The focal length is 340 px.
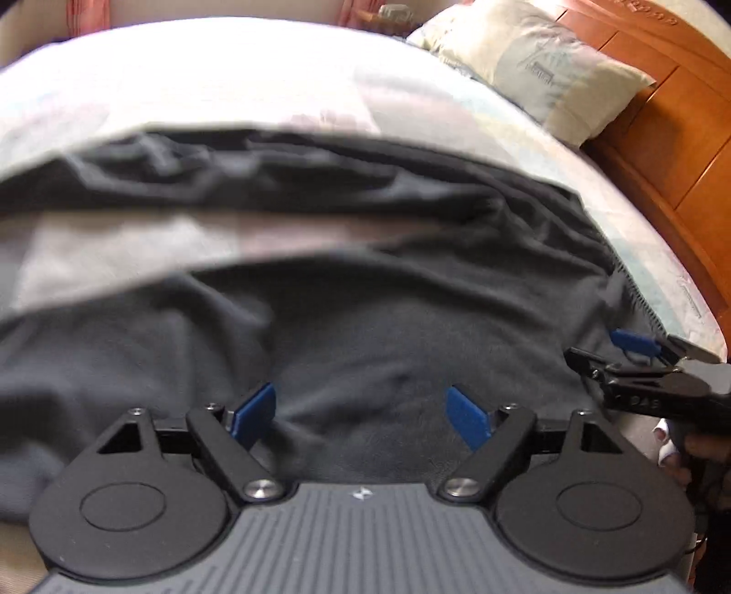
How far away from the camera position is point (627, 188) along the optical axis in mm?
654

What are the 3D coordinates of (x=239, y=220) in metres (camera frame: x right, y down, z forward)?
(-0.088, -0.063, 0.229)

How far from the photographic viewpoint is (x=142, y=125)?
282mm

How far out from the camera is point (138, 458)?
60 millimetres

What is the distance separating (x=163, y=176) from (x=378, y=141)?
0.232 m

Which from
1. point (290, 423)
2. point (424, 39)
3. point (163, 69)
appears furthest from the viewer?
point (424, 39)

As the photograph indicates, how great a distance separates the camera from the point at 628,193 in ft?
2.143

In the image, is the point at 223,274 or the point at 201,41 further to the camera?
the point at 201,41

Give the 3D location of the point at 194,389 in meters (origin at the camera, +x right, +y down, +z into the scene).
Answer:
(-0.082, 0.040, 0.150)

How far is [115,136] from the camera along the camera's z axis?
250mm

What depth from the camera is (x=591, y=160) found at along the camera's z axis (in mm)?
717

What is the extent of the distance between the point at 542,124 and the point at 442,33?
0.754 metres

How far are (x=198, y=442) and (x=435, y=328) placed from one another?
0.163m

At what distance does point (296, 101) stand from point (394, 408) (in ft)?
1.345

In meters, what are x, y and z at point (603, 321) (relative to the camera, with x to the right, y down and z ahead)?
(0.242, 0.013, 0.277)

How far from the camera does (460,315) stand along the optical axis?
0.735 ft

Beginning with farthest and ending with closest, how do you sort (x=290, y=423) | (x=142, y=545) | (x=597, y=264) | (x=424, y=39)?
(x=424, y=39) > (x=597, y=264) > (x=290, y=423) > (x=142, y=545)

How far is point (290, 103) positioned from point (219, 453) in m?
0.442

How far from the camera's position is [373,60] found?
67.4 centimetres

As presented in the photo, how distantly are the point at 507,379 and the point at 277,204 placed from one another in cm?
20.6

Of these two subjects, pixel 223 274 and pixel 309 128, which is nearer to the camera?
pixel 223 274

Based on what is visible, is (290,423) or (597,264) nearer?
(290,423)

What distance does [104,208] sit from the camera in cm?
19.9
